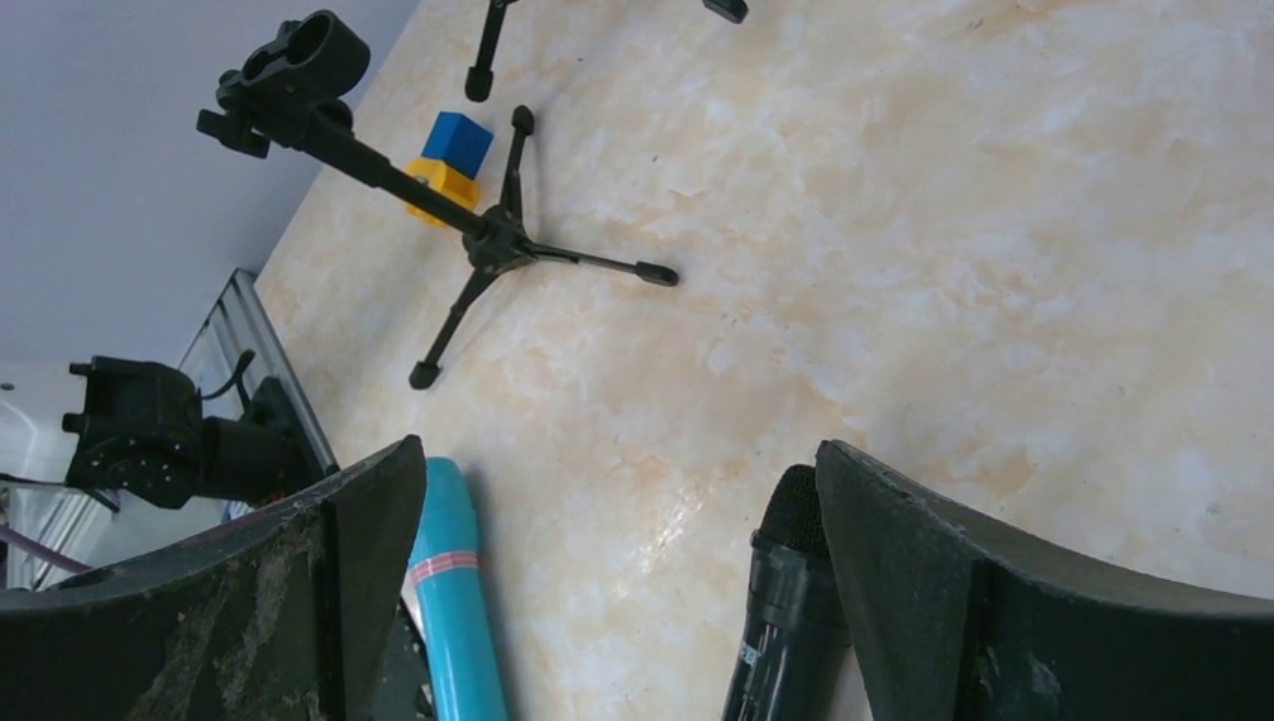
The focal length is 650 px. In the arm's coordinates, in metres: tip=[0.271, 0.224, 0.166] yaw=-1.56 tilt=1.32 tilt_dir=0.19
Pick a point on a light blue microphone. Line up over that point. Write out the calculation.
Light blue microphone: at (466, 687)
Where the gripper would land: (799, 520)
Offset right in the image ≈ -0.192 m
Offset up in the image ≈ -0.063 m
Image right, in the arm's axes = (cos(yaw), sin(yaw)) = (cos(-1.56), sin(-1.56)) = (0.011, -1.000)
Image up, in the arm's axes = (-sin(yaw), cos(yaw)) = (1.000, 0.011)
Move = offset right × image right + offset up × image up = -0.192 × (0.011, -1.000) + (-0.063) × (1.000, 0.011) = (-0.065, 0.191) m
New position = tip + move = (0.271, 0.224) + (-0.065, 0.191) = (0.206, 0.415) m
Distance to move = √((-0.065)² + 0.191²) = 0.202 m
Already lined up (within 0.02 m)? 0.202 ≥ 0.02, so no
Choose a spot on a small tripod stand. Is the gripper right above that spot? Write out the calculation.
Small tripod stand: at (280, 104)
Where the gripper would land: (799, 520)
Offset right in the image ≈ -0.164 m
Offset up in the image ≈ 0.174 m
Image right, in the arm's axes = (cos(yaw), sin(yaw)) = (cos(-1.56), sin(-1.56)) = (0.011, -1.000)
Image up, in the arm's axes = (-sin(yaw), cos(yaw)) = (1.000, 0.011)
Move = offset right × image right + offset up × image up = -0.164 × (0.011, -1.000) + 0.174 × (1.000, 0.011) = (0.172, 0.166) m
New position = tip + move = (0.271, 0.224) + (0.172, 0.166) = (0.443, 0.390) m
Distance to move = √(0.172² + 0.166²) = 0.239 m
Lined up (within 0.02 m)? 0.239 ≥ 0.02, so no
